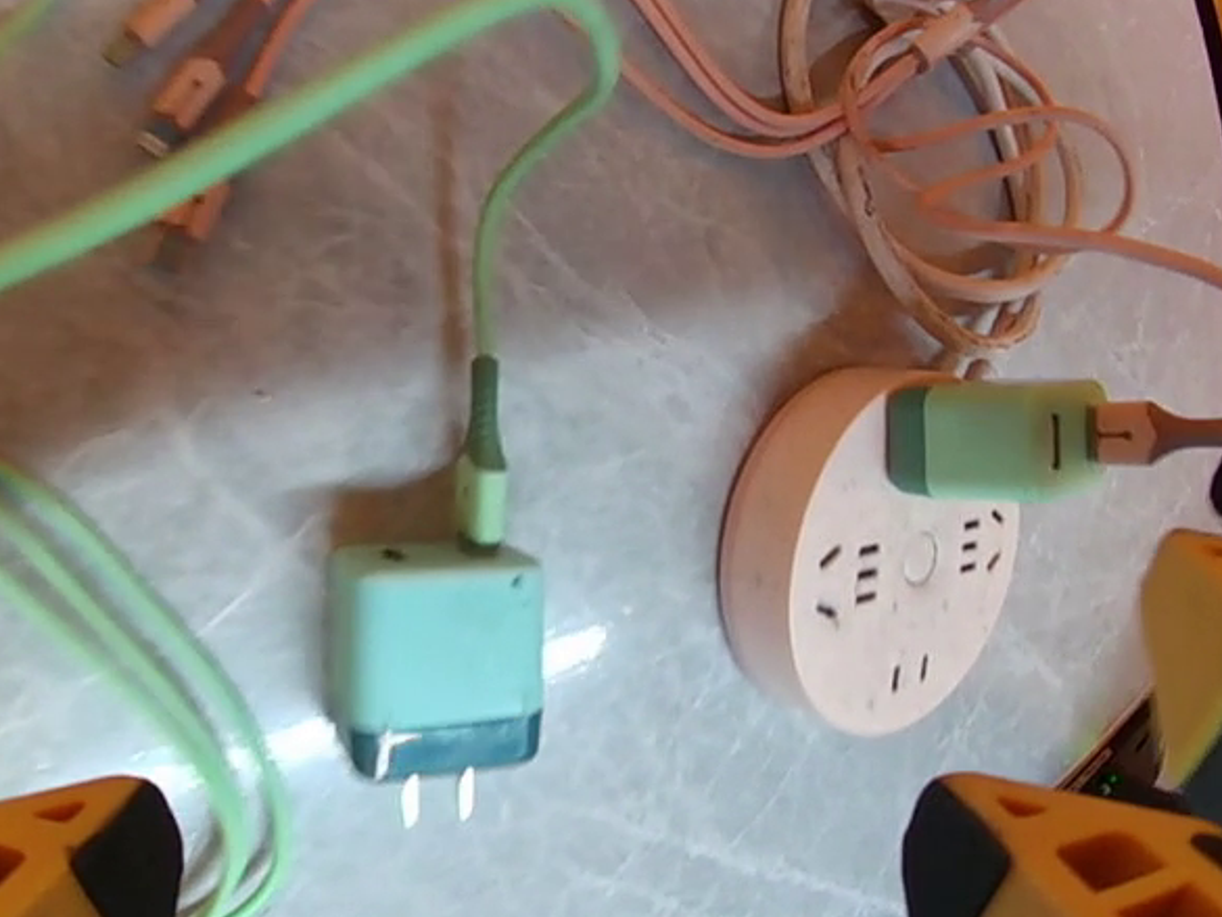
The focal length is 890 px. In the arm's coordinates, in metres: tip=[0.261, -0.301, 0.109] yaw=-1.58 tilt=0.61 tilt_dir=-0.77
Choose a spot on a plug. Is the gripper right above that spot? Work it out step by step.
Plug: pixel (437, 623)
Where the gripper would land: (362, 631)
Offset right in the picture ≈ 0.014 m
Offset up in the picture ≈ 0.001 m
Picture right, in the arm's axes = (cos(yaw), sin(yaw)) = (cos(-1.58), sin(-1.58)) = (-0.009, -1.000)
Picture up, in the arm's axes = (-sin(yaw), cos(yaw)) = (1.000, -0.009)
Move = offset right × picture right + offset up × picture up = 0.014 × (-0.009, -1.000) + 0.001 × (1.000, -0.009) = (0.001, -0.014) m
New position = tip + move = (0.261, -0.301) + (0.001, -0.014) = (0.262, -0.315) m
Distance to move = √(0.001² + (-0.014)²) = 0.014 m
Lined up (within 0.02 m)? 0.014 < 0.02, so yes
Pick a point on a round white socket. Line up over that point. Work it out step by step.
Round white socket: pixel (861, 588)
Where the gripper would land: (362, 631)
Offset right in the picture ≈ 0.125 m
Offset up in the picture ≈ -0.007 m (measured parallel to the ground, though from here the point appears above the landing spot)
Picture right, in the arm's axes = (cos(yaw), sin(yaw)) = (cos(-1.58), sin(-1.58)) = (-0.009, -1.000)
Picture up, in the arm's axes = (-sin(yaw), cos(yaw)) = (1.000, -0.009)
Move = offset right × picture right + offset up × picture up = 0.125 × (-0.009, -1.000) + (-0.007) × (1.000, -0.009) = (-0.008, -0.125) m
New position = tip + move = (0.261, -0.301) + (-0.008, -0.125) = (0.253, -0.426) m
Distance to move = √((-0.008)² + (-0.125)²) = 0.125 m
Lined up already (within 0.02 m)? 0.125 ≥ 0.02, so no
